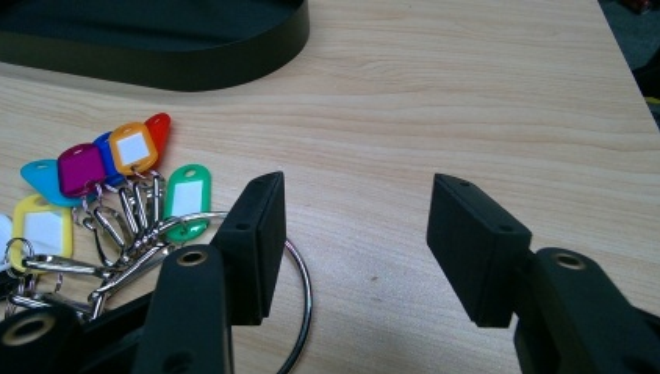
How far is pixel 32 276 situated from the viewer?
0.143 m

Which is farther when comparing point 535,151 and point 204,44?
point 204,44

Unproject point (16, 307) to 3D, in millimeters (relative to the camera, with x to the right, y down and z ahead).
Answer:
(-123, 47, 132)

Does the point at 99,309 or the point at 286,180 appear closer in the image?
the point at 99,309

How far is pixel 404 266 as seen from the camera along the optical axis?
0.147m

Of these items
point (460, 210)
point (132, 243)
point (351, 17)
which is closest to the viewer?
point (460, 210)

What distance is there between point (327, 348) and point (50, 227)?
13.9 centimetres

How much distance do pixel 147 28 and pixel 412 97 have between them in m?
0.227

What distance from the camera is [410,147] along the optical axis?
19.0 centimetres

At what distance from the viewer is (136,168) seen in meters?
0.172

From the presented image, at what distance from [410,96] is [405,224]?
97 mm

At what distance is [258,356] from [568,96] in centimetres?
23.1

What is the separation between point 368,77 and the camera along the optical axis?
232 millimetres

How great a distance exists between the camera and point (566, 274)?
63 millimetres

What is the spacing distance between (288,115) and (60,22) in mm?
246

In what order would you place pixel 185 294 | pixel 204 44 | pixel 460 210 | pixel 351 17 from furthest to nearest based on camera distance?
pixel 351 17 → pixel 204 44 → pixel 460 210 → pixel 185 294

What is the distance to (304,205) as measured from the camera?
168 millimetres

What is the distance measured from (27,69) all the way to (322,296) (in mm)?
282

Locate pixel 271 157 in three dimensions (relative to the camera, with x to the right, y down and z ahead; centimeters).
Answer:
(-3.3, -1.6, 18.9)

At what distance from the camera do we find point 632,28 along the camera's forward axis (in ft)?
4.538

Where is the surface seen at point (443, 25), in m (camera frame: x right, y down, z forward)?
(0.091, -0.129, 0.272)

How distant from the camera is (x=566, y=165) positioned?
17.8 cm

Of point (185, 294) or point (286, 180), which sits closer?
point (185, 294)
